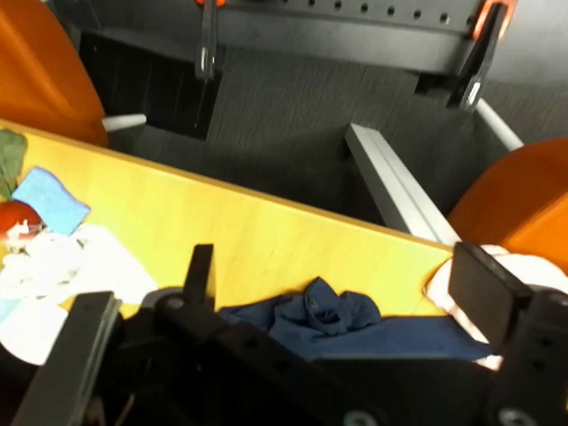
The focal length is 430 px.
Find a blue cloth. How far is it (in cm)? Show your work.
Pixel: (41, 191)
Endpoints: (24, 179), (79, 224)
Apparent size = √((79 − 24)² + (224 − 179)²) = 71 px
True size ≈ 10.7 cm
Depth = focal length × true size / apparent size = 430 × 10.7 / 71 = 64.8 cm
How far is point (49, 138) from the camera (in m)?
0.675
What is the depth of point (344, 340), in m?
0.766
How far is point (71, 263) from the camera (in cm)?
70.8
